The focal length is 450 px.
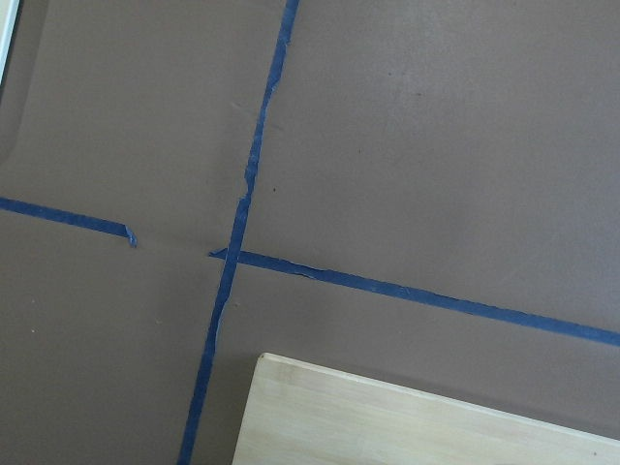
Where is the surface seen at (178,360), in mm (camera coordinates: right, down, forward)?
(-105, 102, 353)

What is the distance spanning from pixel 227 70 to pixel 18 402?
0.316 metres

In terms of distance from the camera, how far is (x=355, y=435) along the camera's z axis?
1.079 ft

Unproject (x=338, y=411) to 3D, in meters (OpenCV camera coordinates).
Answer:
(0.020, 0.133, 0.331)

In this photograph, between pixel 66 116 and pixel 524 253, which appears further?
pixel 66 116

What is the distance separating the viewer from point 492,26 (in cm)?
35.9

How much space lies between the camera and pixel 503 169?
1.155 ft

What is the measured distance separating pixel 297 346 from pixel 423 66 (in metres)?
0.244

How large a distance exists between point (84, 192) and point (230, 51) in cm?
16.5

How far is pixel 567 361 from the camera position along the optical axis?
34.1cm

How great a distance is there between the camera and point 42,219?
1.199ft

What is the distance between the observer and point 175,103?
1.203 ft

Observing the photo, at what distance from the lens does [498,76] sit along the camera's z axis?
357mm

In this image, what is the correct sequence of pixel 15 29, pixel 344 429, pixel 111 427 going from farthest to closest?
pixel 15 29 → pixel 111 427 → pixel 344 429

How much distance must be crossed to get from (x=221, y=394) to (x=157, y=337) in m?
0.068

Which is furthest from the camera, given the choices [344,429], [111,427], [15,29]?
[15,29]

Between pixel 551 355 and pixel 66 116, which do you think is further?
pixel 66 116

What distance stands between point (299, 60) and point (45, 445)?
14.54 inches

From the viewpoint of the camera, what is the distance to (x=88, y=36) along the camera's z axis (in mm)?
374

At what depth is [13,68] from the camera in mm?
375

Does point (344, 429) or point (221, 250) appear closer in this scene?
point (344, 429)

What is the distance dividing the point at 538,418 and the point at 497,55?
0.930ft

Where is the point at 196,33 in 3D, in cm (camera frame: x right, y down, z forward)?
(-9.5, -16.3, 37.0)
